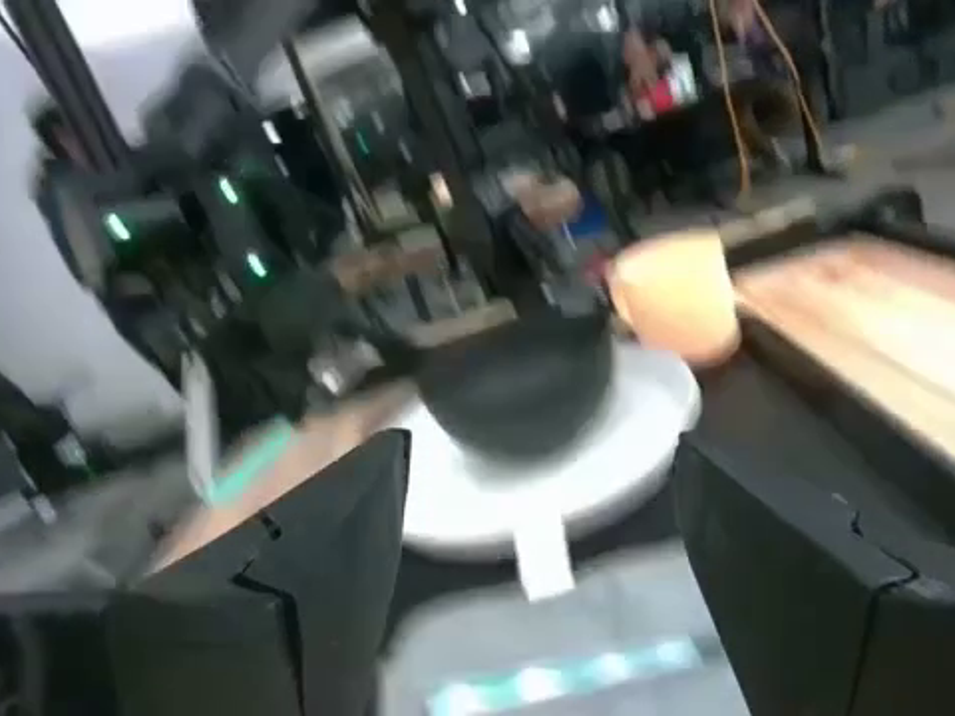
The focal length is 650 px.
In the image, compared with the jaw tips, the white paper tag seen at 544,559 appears lower.
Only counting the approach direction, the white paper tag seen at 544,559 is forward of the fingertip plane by 18.7 centimetres.
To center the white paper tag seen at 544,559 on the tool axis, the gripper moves 1.6 centimetres to the right and 16.6 centimetres down.
